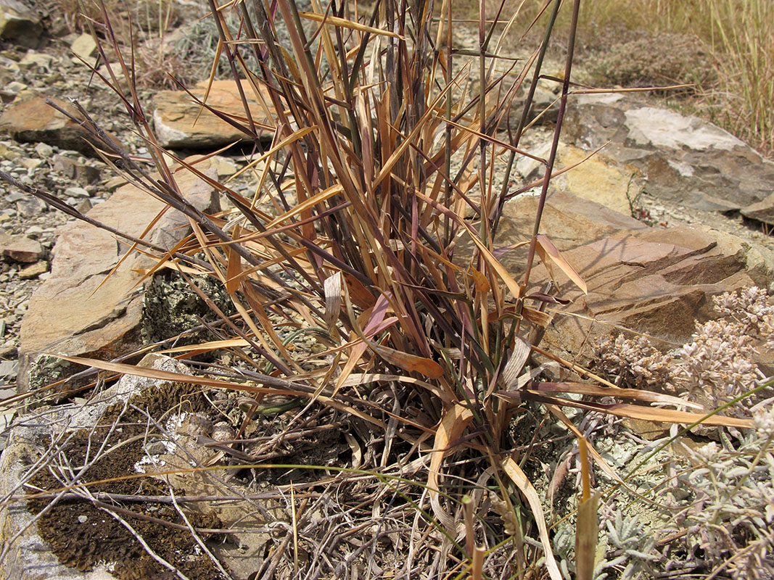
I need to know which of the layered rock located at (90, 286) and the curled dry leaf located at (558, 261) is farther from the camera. the layered rock
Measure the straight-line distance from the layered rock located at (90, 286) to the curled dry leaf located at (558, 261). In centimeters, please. 51.3 cm
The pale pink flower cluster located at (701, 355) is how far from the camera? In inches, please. 23.1 in
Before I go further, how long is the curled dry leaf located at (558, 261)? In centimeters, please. 5.6 cm
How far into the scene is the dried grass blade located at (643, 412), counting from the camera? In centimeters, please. 53.0 cm
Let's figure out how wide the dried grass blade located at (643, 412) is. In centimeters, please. 0.7 cm
